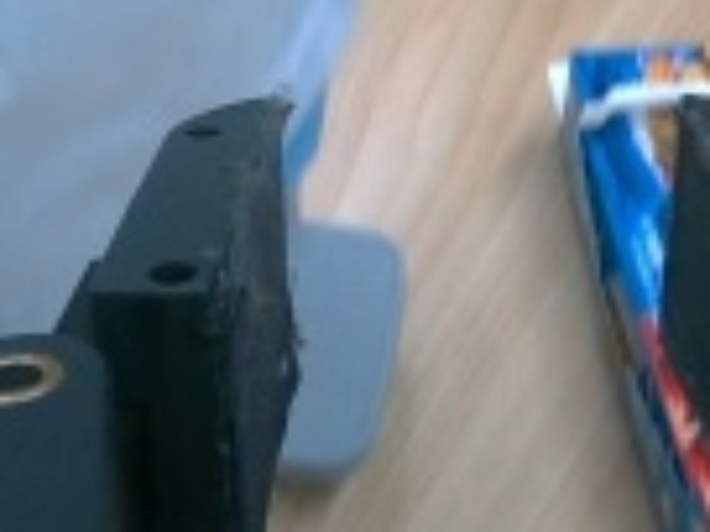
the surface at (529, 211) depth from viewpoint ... 34.1 cm
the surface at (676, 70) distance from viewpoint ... 31.6 cm
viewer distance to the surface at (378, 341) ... 27.8 cm
